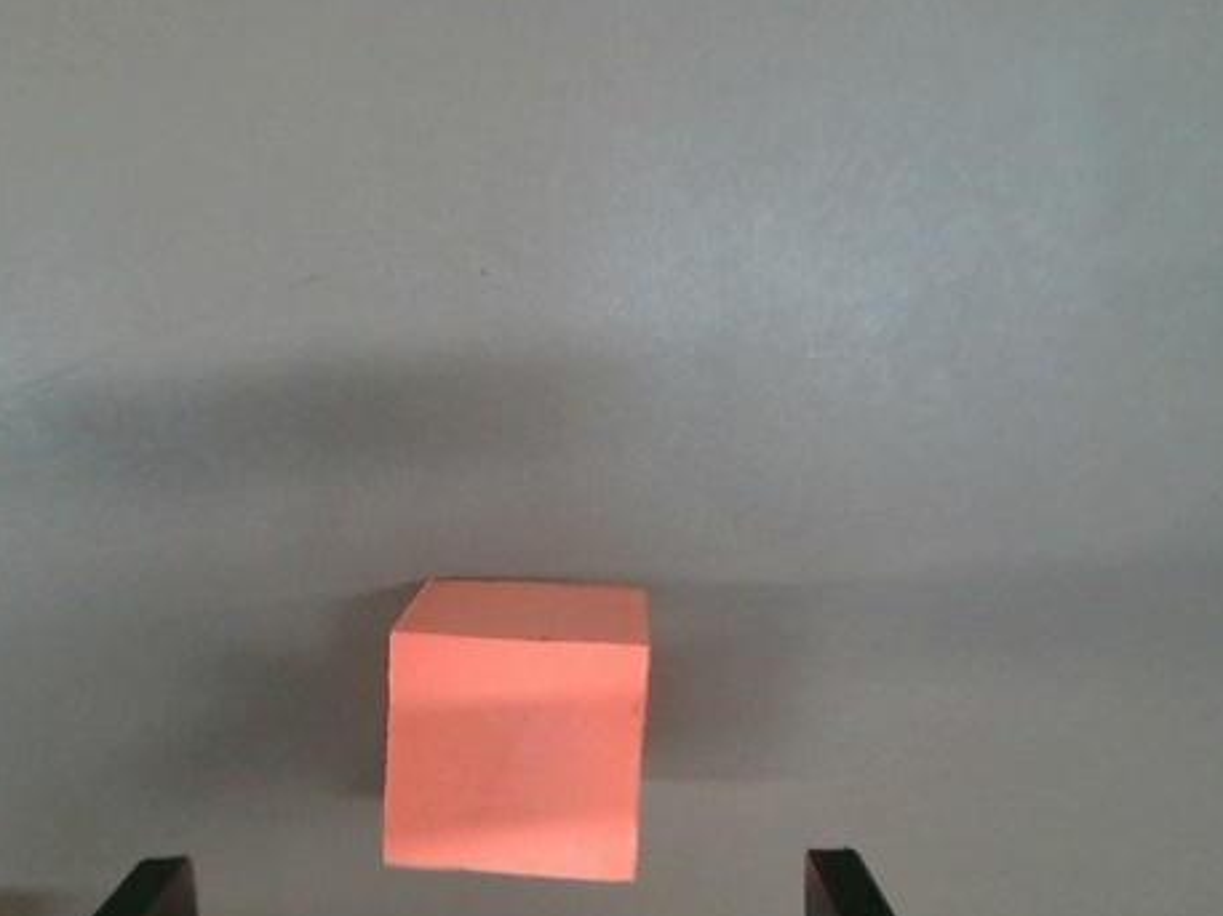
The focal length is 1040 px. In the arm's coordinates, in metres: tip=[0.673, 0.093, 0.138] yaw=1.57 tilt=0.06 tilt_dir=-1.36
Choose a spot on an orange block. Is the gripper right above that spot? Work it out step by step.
Orange block: pixel (516, 679)
Where the gripper would land: (544, 695)
Offset right in the image ≈ -0.007 m
Offset up in the image ≈ 0.004 m
Image right, in the arm's axes = (cos(yaw), sin(yaw)) = (cos(1.57), sin(1.57)) = (0.001, 1.000)
Image up, in the arm's axes = (-sin(yaw), cos(yaw)) = (-1.000, 0.001)
Move = offset right * image right + offset up * image up = -0.007 * (0.001, 1.000) + 0.004 * (-1.000, 0.001) = (-0.004, -0.007) m
New position = tip + move = (0.673, 0.093) + (-0.004, -0.007) = (0.669, 0.086) m
Length of the move = sqrt((-0.004)^2 + (-0.007)^2) = 0.008 m
Lined up (within 0.02 m)? 0.008 < 0.02, so yes
